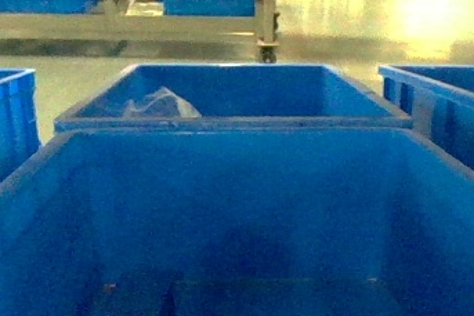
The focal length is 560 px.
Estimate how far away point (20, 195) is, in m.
0.35
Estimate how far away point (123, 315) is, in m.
0.42
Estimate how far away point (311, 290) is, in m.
0.54
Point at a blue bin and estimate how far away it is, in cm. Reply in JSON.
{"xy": [330, 97], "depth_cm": 90.2}
